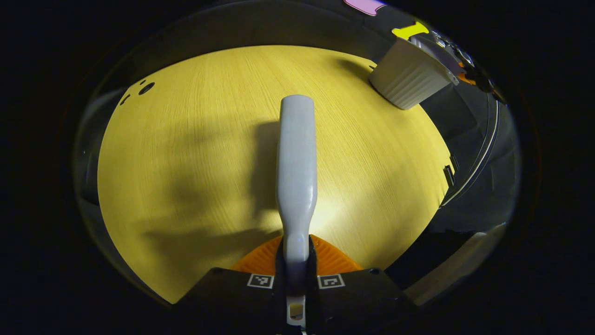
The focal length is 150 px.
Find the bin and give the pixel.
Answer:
(409, 79)

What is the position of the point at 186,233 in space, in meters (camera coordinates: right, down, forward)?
(-0.131, 0.083, 0.123)

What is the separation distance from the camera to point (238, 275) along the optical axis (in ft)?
0.199

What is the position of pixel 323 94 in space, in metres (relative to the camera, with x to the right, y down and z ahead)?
(0.046, -0.157, 0.232)

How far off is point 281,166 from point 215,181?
0.304ft

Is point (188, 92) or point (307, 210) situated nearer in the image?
point (307, 210)

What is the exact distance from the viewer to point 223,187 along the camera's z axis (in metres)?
0.151

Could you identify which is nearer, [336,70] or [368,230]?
[368,230]

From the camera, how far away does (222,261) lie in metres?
0.125

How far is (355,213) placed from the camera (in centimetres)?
17.9

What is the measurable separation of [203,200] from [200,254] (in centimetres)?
7.6

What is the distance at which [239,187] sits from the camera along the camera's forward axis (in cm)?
15.5

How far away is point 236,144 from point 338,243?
0.189 metres

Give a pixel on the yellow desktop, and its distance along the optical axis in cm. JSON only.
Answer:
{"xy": [195, 153], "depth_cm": 15.2}

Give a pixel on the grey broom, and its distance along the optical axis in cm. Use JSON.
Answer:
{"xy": [296, 167], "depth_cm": 11.0}

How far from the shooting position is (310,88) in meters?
0.230

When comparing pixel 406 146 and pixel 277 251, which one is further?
pixel 406 146

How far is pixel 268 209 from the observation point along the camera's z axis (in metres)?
0.156

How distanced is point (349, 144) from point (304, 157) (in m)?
0.125

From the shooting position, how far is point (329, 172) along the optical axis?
18.7 centimetres
